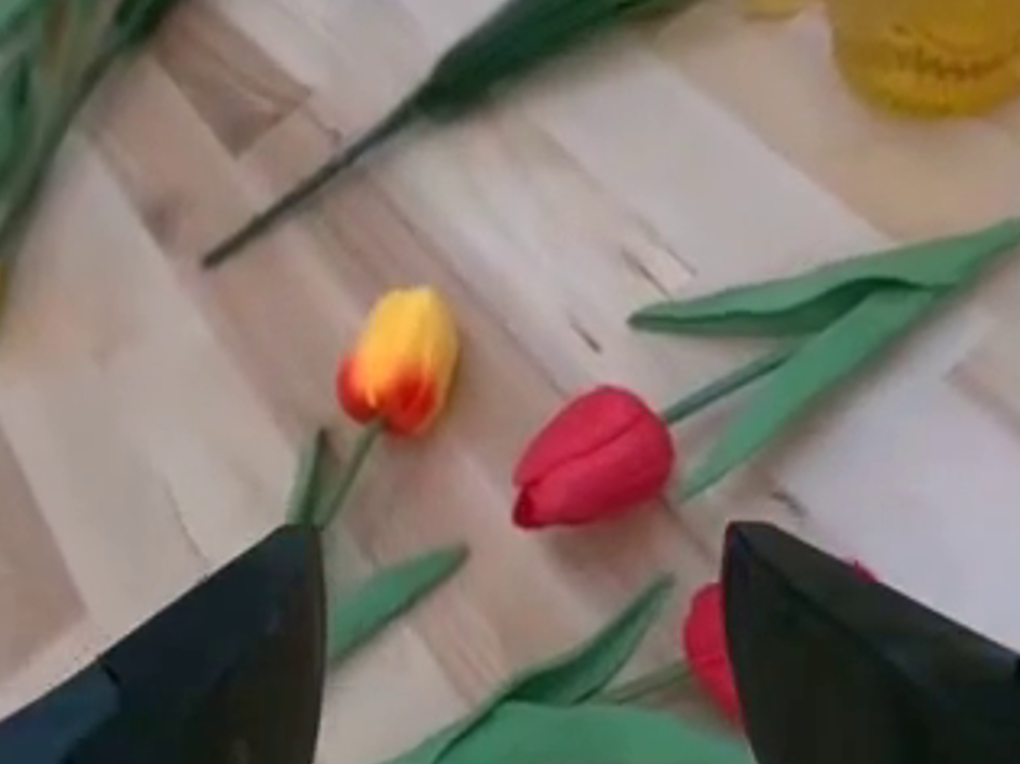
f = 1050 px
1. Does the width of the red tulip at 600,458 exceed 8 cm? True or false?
False.
